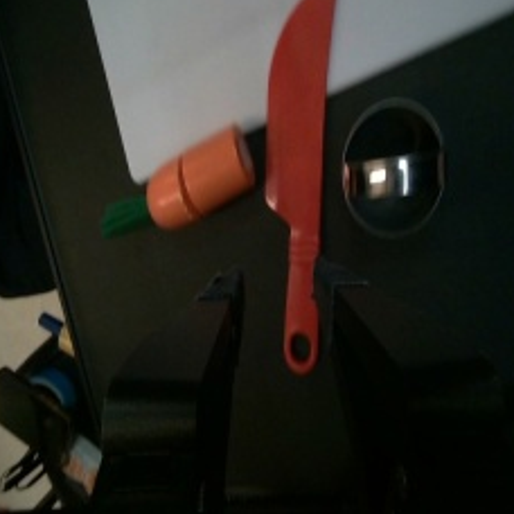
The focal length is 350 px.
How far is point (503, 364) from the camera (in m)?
0.232
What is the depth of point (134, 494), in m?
0.066
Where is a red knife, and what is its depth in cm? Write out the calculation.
Position in the image: (298, 75)
Opposite edges: (266, 172), (320, 174)
Span in pixels = sqrt((320 - 266)**2 + (174 - 172)**2) = 54 px
Physical span ~ 4.0 cm
Distance from the camera = focal length * physical span / span in pixels = 350 * 4.0 / 54 = 25.9 cm
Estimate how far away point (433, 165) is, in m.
0.229
